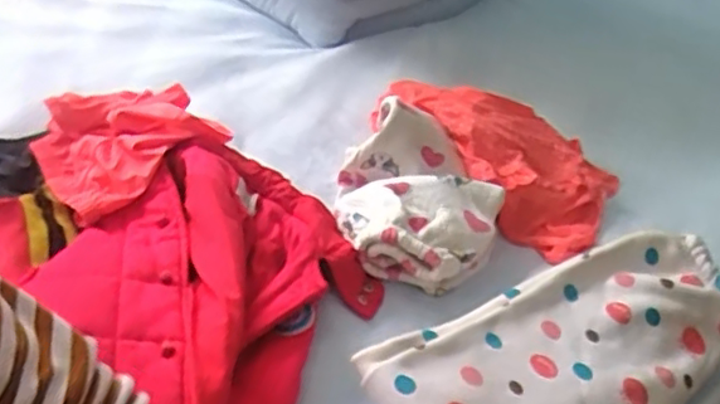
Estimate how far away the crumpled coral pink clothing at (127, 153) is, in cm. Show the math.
Opposite edges: (44, 180), (185, 92)
Physical size: about 19.0 cm
Size in pixels = sqrt((185 - 44)^2 + (180 - 92)^2) = 166 px
Focal length: about 700 px
Depth = focal length * physical size / size in pixels = 700 * 19.0 / 166 = 80.1 cm
